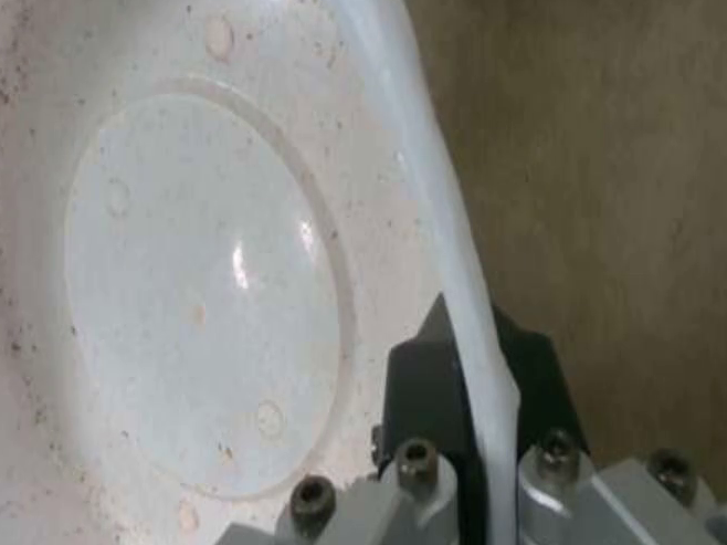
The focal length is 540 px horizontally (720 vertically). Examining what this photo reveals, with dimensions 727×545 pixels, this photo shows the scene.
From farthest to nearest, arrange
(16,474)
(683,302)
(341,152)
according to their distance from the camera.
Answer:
(683,302) > (16,474) > (341,152)

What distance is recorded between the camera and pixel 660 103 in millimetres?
755

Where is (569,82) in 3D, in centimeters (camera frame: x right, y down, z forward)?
(32.2, -22.2, 81.0)

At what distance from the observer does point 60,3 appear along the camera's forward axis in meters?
0.174

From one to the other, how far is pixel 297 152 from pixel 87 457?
12.8 centimetres

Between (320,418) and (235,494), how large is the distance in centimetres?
4.3

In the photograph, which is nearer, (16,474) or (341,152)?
(341,152)

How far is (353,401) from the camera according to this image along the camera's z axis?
0.175 meters

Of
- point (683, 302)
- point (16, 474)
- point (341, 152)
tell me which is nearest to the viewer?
point (341, 152)

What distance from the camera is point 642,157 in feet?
2.543

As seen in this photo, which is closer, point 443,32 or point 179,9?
point 179,9

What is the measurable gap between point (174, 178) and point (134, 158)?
1.6cm

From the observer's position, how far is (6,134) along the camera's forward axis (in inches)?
7.57

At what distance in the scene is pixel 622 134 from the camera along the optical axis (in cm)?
78.4

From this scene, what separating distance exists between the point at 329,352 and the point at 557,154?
74.8 centimetres

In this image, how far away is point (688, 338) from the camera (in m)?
0.776

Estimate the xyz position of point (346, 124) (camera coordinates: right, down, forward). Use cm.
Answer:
(-0.5, -3.3, 15.9)

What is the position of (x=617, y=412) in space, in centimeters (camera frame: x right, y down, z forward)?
(41.7, 17.3, 84.2)

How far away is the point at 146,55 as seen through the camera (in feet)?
0.586

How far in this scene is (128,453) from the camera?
0.699 feet

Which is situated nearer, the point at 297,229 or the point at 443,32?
the point at 297,229

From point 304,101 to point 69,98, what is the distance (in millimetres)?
84

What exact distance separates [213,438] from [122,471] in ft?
0.146
